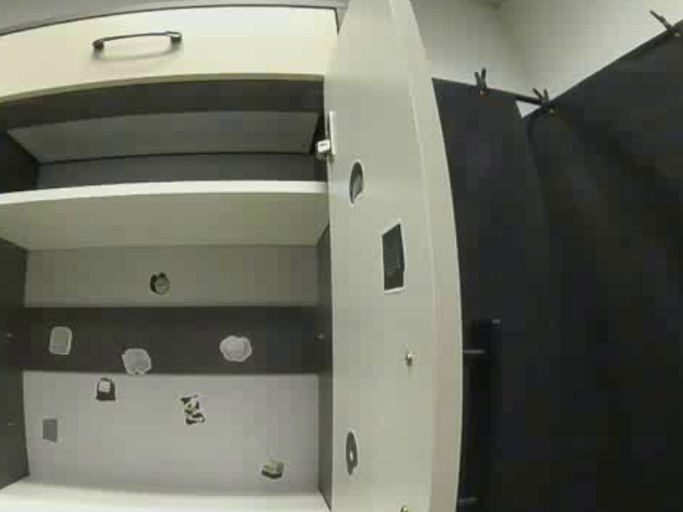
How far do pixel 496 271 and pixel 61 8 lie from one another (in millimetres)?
1890

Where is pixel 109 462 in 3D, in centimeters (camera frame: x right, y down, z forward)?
(-34.5, 35.0, 58.7)

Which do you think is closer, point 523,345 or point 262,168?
point 262,168

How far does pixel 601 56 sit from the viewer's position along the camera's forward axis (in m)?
1.31

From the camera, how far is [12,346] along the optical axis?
571 mm

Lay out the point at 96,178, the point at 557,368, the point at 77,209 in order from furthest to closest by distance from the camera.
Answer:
1. the point at 557,368
2. the point at 96,178
3. the point at 77,209

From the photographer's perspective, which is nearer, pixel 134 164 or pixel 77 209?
pixel 77 209

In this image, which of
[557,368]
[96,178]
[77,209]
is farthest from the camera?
[557,368]

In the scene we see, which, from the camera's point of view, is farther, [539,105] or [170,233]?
[539,105]

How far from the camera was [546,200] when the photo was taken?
1.20 m

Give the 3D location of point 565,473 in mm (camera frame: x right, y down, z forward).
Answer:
(553, 545, 918)

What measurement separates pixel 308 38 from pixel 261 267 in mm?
390

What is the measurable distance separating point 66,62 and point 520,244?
3.417 feet

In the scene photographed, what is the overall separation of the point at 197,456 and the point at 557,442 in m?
0.84

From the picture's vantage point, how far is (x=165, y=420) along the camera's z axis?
2.056ft

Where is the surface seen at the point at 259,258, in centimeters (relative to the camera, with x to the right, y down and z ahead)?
(-12.6, 0.3, 72.7)

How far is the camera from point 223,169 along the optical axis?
29.33 inches

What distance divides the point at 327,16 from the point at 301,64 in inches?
4.83

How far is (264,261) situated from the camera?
0.73 metres

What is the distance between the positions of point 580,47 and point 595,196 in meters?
0.81

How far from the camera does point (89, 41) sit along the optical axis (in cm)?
52.0

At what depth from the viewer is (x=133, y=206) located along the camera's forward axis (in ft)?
1.68

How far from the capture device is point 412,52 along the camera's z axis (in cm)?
27.8
